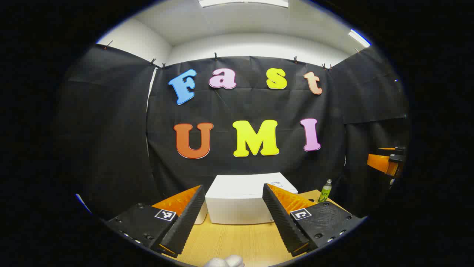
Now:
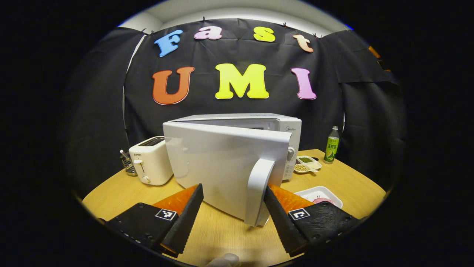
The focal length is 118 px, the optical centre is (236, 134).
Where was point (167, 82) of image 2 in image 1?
[189, 136]
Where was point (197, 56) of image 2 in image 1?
[214, 110]
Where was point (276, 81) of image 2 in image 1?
[286, 136]
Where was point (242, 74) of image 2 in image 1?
[256, 132]
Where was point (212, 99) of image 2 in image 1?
[231, 156]
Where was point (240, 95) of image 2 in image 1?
[254, 153]
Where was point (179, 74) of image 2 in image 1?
[200, 130]
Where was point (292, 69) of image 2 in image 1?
[301, 121]
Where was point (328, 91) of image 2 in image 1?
[332, 135]
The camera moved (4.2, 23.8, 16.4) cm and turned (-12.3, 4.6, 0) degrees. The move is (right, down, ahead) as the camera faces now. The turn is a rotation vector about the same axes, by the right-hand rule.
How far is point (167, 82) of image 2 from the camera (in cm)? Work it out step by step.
Match in image 1: (189, 136)
Lens distortion: too large to triangulate
Estimated depth ≈ 61.5 cm
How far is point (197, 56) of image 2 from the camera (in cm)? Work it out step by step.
Match in image 1: (214, 110)
Lens distortion: too large to triangulate
Estimated depth ≈ 61.5 cm
